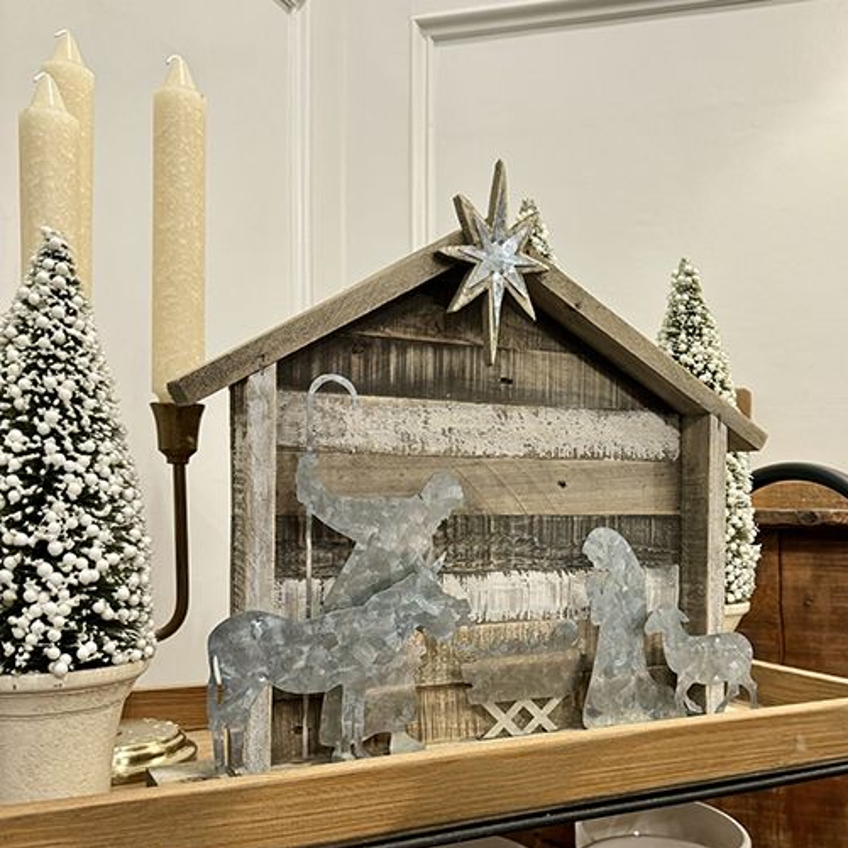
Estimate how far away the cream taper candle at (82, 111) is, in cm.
81.7
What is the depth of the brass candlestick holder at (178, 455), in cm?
80.8
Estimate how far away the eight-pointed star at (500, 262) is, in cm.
71.3
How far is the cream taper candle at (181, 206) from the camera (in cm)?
80.0
